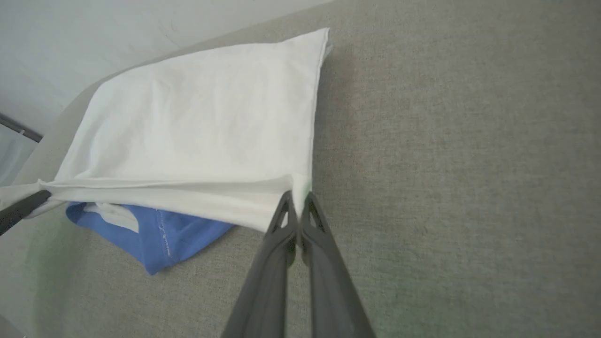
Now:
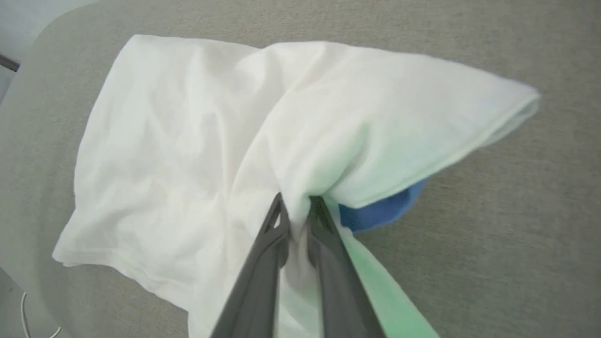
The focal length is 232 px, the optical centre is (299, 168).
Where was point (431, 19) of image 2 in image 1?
[435, 11]
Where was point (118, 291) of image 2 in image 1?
[143, 286]
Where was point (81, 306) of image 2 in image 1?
[94, 316]
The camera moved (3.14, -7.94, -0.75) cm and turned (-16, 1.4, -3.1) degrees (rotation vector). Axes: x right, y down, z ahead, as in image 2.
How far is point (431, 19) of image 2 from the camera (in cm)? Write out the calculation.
Match in image 1: (435, 11)
Lens distortion: small
Without the rotation = (435, 11) rotated by (16, -1.4, 3.1) degrees = (476, -94)
Parallax in y = -94 − 19 = -113 px
Pixels from centre = -94 − 168 = -262 px
Depth = (focal length × move down − pixels from centre × move ahead) ÷ parallax = (232 × (-7.94) − (-262) × (-0.75)) ÷ (-113) = (-1842.08 − 196.5) ÷ (-113) = -2038.58 ÷ (-113) = 18.0 cm
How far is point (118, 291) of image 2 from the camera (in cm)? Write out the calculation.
Match in image 1: (143, 286)
Lens distortion: too large to triangulate
Estimated depth ≈ 20.7 cm
